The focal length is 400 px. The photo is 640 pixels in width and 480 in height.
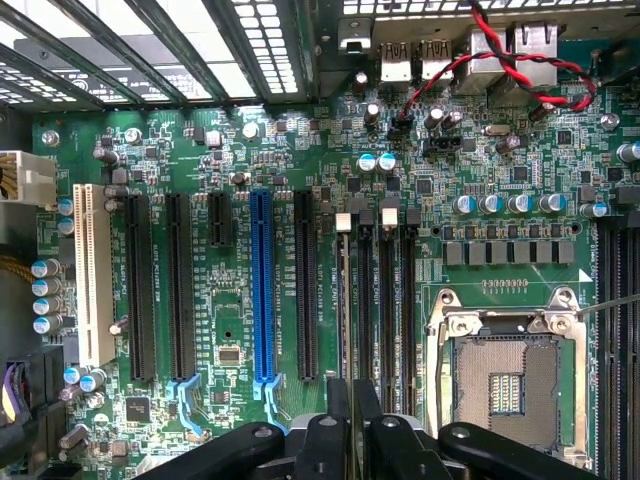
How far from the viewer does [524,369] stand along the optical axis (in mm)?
189

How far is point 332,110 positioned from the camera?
7.52 inches

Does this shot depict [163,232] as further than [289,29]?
Yes

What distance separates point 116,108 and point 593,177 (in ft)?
0.77

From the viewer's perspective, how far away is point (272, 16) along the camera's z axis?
0.12 metres

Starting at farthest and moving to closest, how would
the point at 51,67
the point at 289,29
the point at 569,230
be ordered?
the point at 569,230 > the point at 51,67 > the point at 289,29

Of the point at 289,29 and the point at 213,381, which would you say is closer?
the point at 289,29

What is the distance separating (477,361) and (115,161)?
0.20 m

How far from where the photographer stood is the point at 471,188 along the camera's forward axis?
188 mm

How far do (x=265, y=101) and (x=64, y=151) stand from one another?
0.10 meters

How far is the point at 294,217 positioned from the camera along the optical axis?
7.38 inches

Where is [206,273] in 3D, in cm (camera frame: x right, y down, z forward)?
(-5.6, 1.4, 19.5)

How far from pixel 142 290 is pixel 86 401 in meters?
0.07

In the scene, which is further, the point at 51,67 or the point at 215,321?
the point at 215,321

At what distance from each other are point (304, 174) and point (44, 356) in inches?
5.98

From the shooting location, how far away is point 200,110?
192mm

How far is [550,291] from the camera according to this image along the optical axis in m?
0.19

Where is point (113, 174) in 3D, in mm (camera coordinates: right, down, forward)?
(-101, -35, 193)

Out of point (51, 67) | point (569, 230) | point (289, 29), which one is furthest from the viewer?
point (569, 230)

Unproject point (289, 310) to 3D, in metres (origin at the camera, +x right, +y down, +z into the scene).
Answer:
(-0.015, 0.032, 0.194)

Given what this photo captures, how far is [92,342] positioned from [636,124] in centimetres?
27.7

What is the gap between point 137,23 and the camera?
11.8cm

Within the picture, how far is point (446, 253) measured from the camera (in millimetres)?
185
